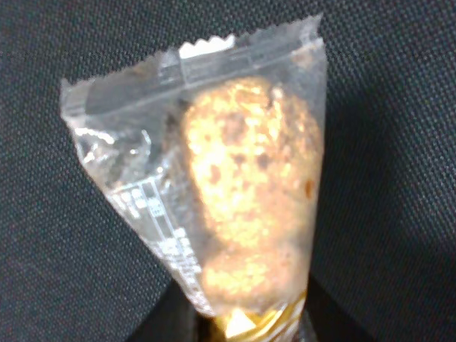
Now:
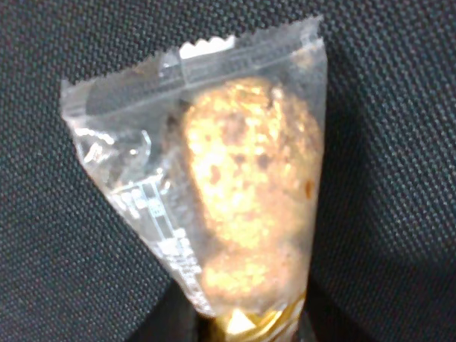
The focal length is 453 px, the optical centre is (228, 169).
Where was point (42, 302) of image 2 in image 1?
[67, 262]
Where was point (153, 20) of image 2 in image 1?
[166, 30]
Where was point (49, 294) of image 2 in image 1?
[74, 254]
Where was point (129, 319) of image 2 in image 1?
[140, 275]
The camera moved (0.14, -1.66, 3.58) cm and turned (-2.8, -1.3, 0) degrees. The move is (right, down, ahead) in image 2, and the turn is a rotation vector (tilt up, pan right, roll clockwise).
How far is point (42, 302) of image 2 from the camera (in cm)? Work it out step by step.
Match in image 1: (67, 262)
Lens distortion: small
Without the rotation = (67, 262) rotated by (2.8, 1.3, 0) degrees = (80, 239)
Shift in y = 239 - 302 = -63 px
Pixels from centre = 239 - 169 = 70 px
Depth = (focal length * move down - pixels from centre * move ahead) / shift = (453 * (-1.66) - 70 * 3.58) / (-63) = (-751.98 - 250.6) / (-63) = -1002.58 / (-63) = 15.9 cm
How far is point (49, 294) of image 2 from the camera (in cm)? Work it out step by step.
Match in image 1: (74, 254)
Lens distortion: small
Without the rotation = (74, 254) rotated by (2.8, 1.3, 0) degrees = (87, 231)
Shift in y = 231 - 294 = -63 px
Pixels from centre = 231 - 169 = 62 px
Depth = (focal length * move down - pixels from centre * move ahead) / shift = (453 * (-1.66) - 62 * 3.58) / (-63) = (-751.98 - 221.96) / (-63) = -973.94 / (-63) = 15.5 cm
